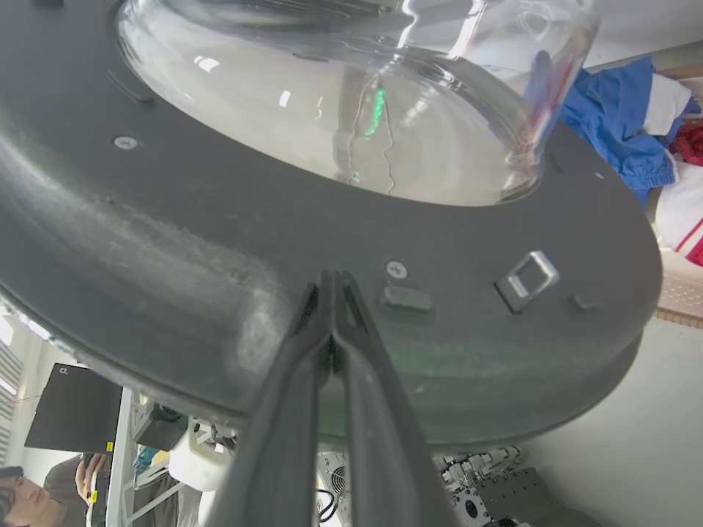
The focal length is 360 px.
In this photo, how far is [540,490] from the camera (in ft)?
2.10

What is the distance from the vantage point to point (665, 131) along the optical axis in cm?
41.4

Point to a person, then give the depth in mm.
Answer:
[18, 497], 1065 mm

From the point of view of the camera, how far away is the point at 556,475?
62.5 cm

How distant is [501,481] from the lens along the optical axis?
649 mm

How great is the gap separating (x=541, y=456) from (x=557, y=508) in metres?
0.08

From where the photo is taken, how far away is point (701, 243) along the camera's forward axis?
36.7cm

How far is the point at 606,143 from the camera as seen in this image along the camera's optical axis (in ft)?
1.44

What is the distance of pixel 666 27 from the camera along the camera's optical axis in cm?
39.7

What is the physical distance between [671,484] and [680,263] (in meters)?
0.31

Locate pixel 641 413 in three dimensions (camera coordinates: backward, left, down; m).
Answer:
(-0.518, -0.401, 0.208)

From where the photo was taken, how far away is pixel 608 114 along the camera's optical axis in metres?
0.41

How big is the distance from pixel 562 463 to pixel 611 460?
0.277 ft

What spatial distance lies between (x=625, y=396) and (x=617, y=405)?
1.8 centimetres

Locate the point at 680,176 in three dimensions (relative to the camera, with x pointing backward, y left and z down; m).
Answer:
(-0.395, -0.348, -0.092)
